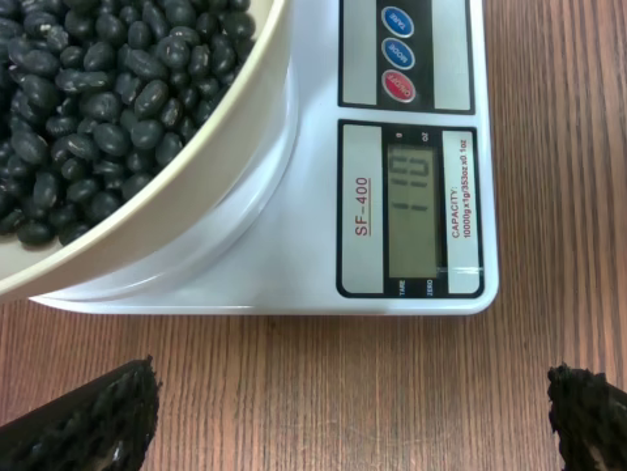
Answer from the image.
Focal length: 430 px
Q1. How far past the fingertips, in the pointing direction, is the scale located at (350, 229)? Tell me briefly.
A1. About 72 mm.

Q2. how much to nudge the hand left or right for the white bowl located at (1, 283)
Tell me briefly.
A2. About 60 mm left.

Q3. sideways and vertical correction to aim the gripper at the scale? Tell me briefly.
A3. 4 mm left and 5 mm up, then it's aligned.

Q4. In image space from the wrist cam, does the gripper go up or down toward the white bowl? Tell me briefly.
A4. Should be up.

